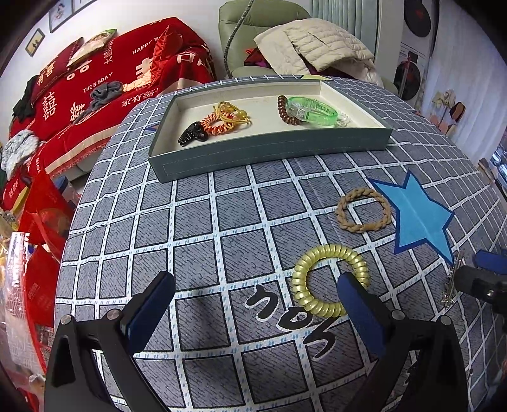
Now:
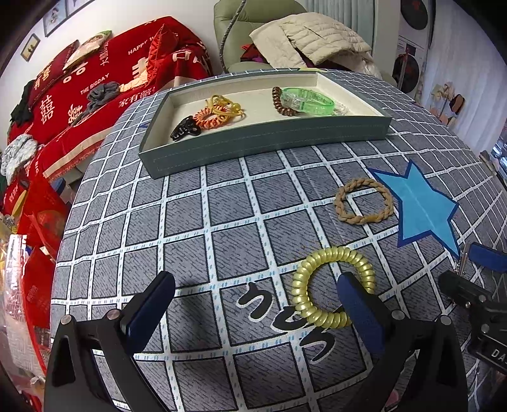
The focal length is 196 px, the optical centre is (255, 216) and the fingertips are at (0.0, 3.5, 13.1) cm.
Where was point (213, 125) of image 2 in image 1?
[220, 132]
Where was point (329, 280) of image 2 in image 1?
[330, 283]
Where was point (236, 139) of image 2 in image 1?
[244, 148]
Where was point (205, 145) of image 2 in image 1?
[213, 152]
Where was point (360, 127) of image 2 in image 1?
[362, 138]
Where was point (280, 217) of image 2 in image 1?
[285, 224]
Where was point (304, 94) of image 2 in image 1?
[309, 104]
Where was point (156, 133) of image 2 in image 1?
[163, 137]
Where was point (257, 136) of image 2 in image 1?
[263, 145]
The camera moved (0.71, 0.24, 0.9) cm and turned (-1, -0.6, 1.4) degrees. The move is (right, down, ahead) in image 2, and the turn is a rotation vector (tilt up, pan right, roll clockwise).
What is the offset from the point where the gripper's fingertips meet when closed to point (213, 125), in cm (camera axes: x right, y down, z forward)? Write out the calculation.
Match in image 1: (220, 132)
Lens distortion: small
With the camera's turn undone = (220, 132) rotated by (1, 0.6, -1.4) degrees = (220, 129)
Parallax in x = 220 - 213 = 7 px, too small to triangulate
Estimated depth ≈ 21.9 cm
Right of the camera ≈ -5.2 cm
Down from the camera ≈ -11.2 cm
Offset = (right, down, depth) - fingertips = (-5.2, -11.2, 21.9) - (0.0, 3.5, 13.1) = (-5.2, -14.7, 8.8) cm
Would closing now pinch that exact spot? no
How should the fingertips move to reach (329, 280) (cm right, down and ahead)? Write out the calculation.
Match in image 1: (330, 283)
Lens distortion: small
With the camera's turn undone = (330, 283) rotated by (1, 0.6, -1.4) degrees = (333, 278)
Parallax in x = 333 - 329 = 4 px, too small to triangulate
Estimated depth ≈ 11.5 cm
Right of the camera ≈ 4.7 cm
Down from the camera ≈ 4.1 cm
Offset = (right, down, depth) - fingertips = (4.7, 4.1, 11.5) - (0.0, 3.5, 13.1) = (4.7, 0.6, -1.6) cm
Would closing now pinch that exact spot? maybe
